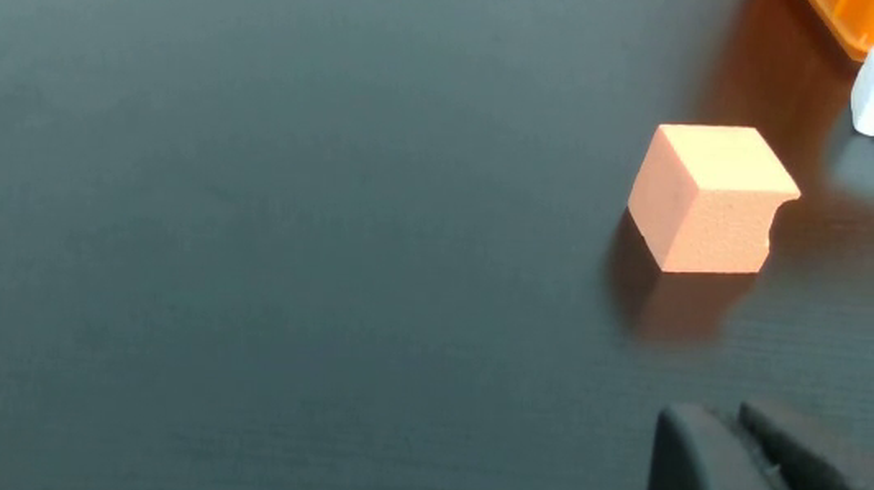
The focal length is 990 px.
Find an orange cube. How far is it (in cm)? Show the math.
Location: (712, 187)
Edges: (630, 196), (783, 201)
Span in the image = sqrt((783 - 630)**2 + (201 - 196)**2) = 153 px
Physical span ~ 5.2 cm
Distance from the camera = focal length * physical span / span in the image = 990 * 5.2 / 153 = 33.6 cm
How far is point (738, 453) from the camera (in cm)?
9.8
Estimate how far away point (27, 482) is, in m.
0.246
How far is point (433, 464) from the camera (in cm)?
26.6
